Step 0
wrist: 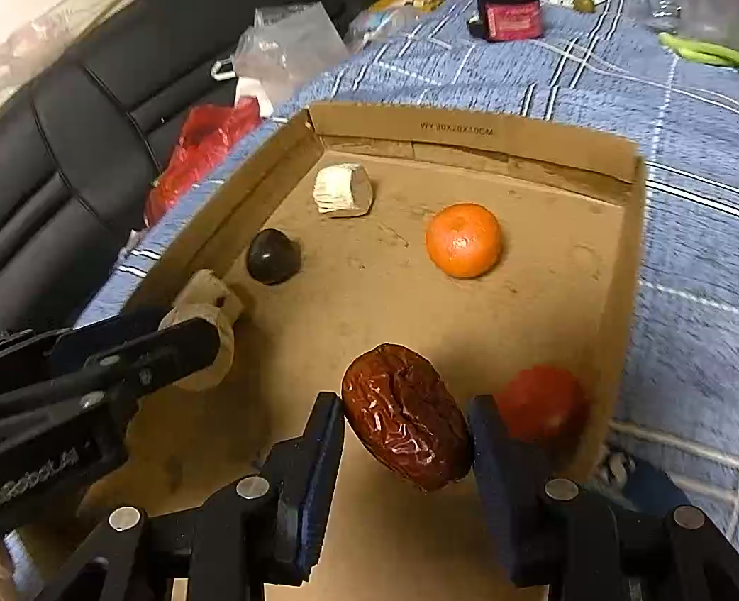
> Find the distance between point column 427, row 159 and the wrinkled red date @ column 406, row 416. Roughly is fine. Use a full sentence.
The segment joining point column 427, row 159 and the wrinkled red date @ column 406, row 416 has a length of 7 inches.
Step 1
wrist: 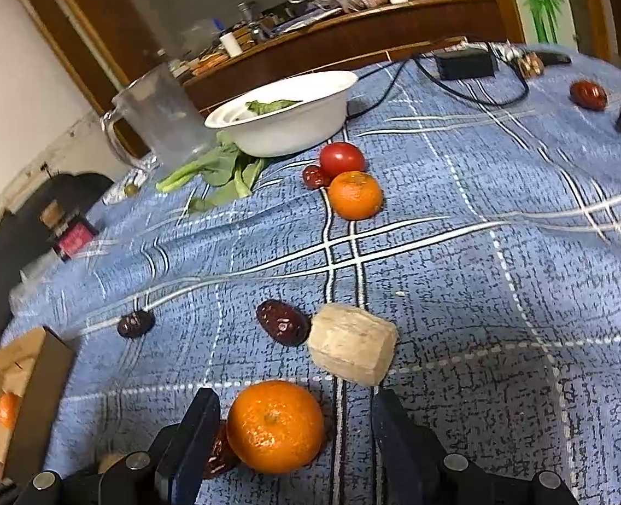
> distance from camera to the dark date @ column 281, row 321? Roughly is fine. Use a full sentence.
The distance from the camera to the dark date @ column 281, row 321 is 6 inches.
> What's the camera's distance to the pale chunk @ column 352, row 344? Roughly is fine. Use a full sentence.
Along the camera's viewing axis, the pale chunk @ column 352, row 344 is 5 inches out.
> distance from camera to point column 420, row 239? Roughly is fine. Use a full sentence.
From where the picture was taken, point column 420, row 239 is about 7 inches away.
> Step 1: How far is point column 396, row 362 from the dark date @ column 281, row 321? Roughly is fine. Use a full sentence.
The distance of point column 396, row 362 from the dark date @ column 281, row 321 is about 2 inches.
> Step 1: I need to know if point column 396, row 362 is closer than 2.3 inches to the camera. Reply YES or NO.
NO
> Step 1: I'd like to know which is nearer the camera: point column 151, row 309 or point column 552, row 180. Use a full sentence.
Comparing point column 151, row 309 and point column 552, row 180, the smaller distance from the camera belongs to point column 552, row 180.
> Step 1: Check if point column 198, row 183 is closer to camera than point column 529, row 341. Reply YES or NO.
NO
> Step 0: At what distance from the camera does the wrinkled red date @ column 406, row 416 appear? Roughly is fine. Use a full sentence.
The wrinkled red date @ column 406, row 416 lies at roughly 4 inches from the camera.
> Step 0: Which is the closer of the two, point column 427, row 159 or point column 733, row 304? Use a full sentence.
Looking at point column 427, row 159 and point column 733, row 304, the camera sits closer to point column 733, row 304.
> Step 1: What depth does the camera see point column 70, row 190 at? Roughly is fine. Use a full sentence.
From the look of it, point column 70, row 190 is 42 inches from the camera.
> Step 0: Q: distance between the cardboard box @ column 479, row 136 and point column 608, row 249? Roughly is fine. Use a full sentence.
distance from the cardboard box @ column 479, row 136 to point column 608, row 249 is roughly 4 inches
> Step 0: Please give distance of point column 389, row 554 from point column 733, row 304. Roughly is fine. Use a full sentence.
distance from point column 389, row 554 to point column 733, row 304 is roughly 7 inches
